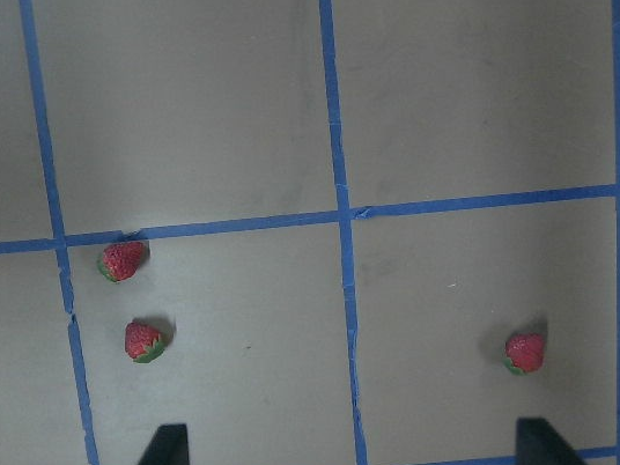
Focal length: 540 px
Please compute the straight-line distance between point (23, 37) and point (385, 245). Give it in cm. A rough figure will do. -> 35 cm
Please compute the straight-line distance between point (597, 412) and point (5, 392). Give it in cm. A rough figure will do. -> 53 cm
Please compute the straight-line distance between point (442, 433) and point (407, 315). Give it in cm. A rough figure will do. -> 12 cm
